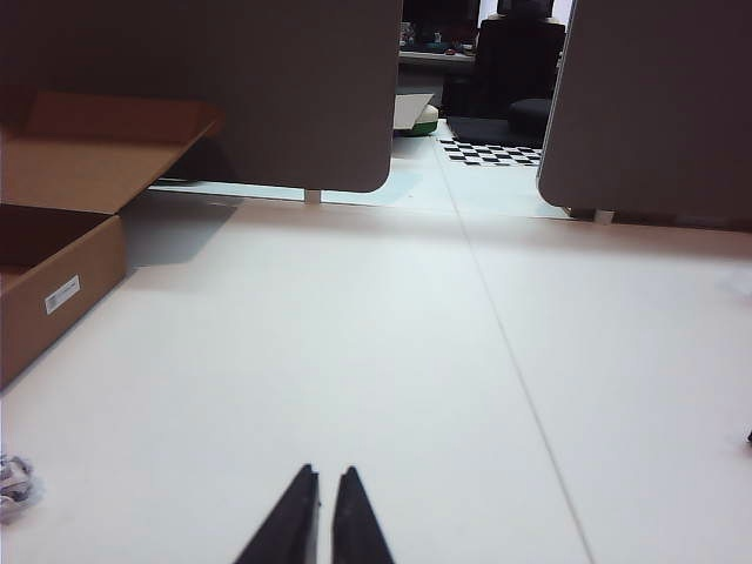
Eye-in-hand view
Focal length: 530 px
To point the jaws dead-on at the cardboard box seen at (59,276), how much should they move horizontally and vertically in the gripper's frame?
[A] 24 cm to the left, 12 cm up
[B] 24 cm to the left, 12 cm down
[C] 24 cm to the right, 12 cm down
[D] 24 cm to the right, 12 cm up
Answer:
B
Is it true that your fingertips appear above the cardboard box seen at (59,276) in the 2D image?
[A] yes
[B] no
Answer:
B
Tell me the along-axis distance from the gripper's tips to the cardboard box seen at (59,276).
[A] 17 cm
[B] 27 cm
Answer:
B
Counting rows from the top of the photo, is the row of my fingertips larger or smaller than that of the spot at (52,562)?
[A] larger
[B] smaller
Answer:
B
